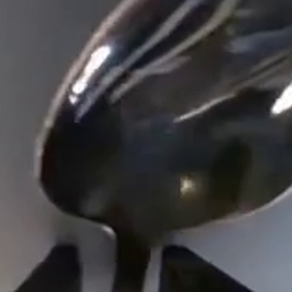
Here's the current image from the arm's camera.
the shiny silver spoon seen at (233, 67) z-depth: 9 cm.
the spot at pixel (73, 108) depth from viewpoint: 9 cm.
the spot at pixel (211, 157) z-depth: 9 cm.
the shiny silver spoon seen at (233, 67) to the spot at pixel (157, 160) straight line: 2 cm.
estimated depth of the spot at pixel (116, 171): 9 cm.
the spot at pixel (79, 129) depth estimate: 9 cm.
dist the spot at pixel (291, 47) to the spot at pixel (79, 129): 3 cm.
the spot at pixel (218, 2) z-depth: 8 cm.
